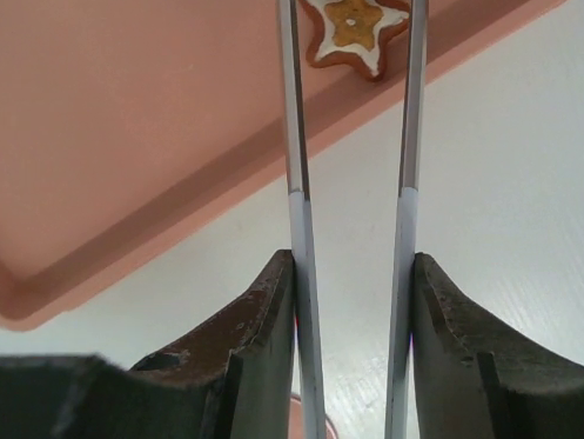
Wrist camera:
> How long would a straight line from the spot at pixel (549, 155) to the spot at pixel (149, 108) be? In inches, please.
8.0 inches
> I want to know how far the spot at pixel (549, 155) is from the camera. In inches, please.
9.7 inches
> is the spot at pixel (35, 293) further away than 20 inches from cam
no
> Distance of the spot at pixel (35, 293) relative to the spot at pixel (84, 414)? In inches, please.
11.3 inches
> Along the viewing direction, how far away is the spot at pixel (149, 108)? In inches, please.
10.3 inches
